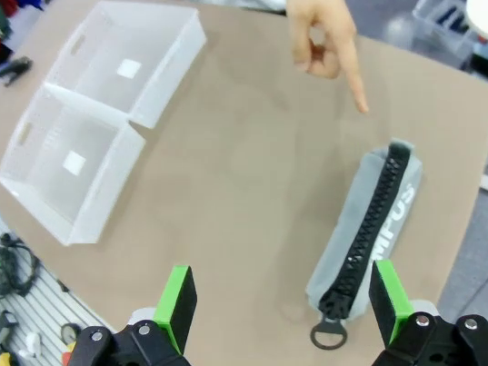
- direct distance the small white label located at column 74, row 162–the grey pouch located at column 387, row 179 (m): 0.54
